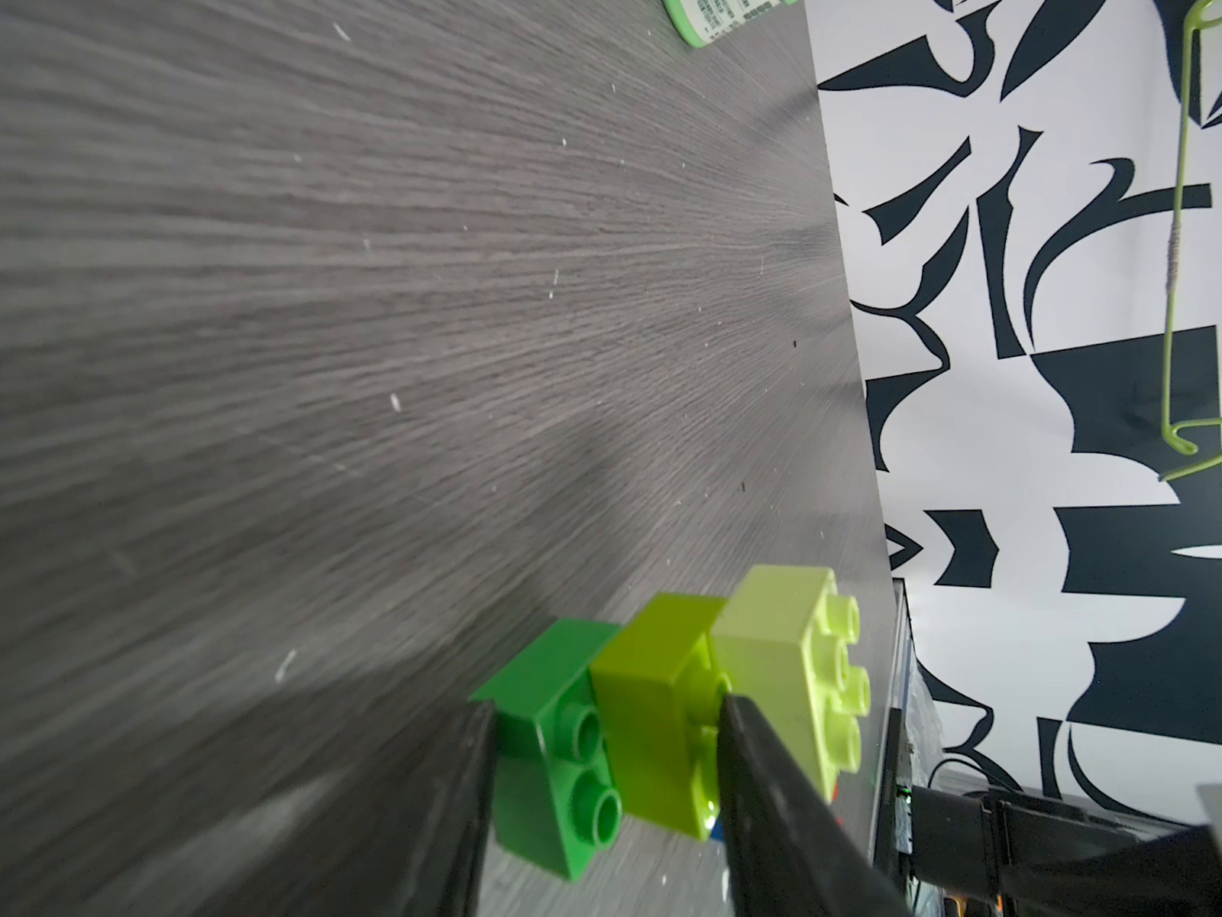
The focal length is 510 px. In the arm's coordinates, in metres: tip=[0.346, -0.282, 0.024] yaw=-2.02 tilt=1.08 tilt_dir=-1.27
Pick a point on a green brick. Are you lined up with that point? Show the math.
Green brick: pixel (554, 763)
Where the gripper would land if lowered straight down: (590, 732)
Error right in the picture ≈ -0.015 m
Error up in the picture ≈ 0.001 m
Picture right, in the arm's axes = (cos(yaw), sin(yaw)) = (cos(-2.02), sin(-2.02)) = (-0.434, -0.901)
Picture up, in the arm's axes = (-sin(yaw), cos(yaw)) = (0.901, -0.434)
Move = error right × picture right + error up × picture up = -0.015 × (-0.434, -0.901) + 0.001 × (0.901, -0.434) = (0.007, 0.013) m
Target = tip + move = (0.346, -0.282) + (0.007, 0.013) = (0.353, -0.269) m
Length of the move = √(0.007² + 0.013²) = 0.015 m
Lined up (within 0.02 m)? 0.015 < 0.02, so yes
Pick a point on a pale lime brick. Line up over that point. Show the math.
Pale lime brick: pixel (790, 666)
Where the gripper would land if lowered straight down: (590, 732)
Error right in the picture ≈ 0.013 m
Error up in the picture ≈ 0.013 m
Picture right, in the arm's axes = (cos(yaw), sin(yaw)) = (cos(-2.02), sin(-2.02)) = (-0.434, -0.901)
Picture up, in the arm's axes = (-sin(yaw), cos(yaw)) = (0.901, -0.434)
Move = error right × picture right + error up × picture up = 0.013 × (-0.434, -0.901) + 0.013 × (0.901, -0.434) = (0.006, -0.017) m
Target = tip + move = (0.346, -0.282) + (0.006, -0.017) = (0.352, -0.299) m
Length of the move = √(0.006² + (-0.017)²) = 0.018 m
Lined up before moving (within 0.02 m)? 0.018 < 0.02, so yes
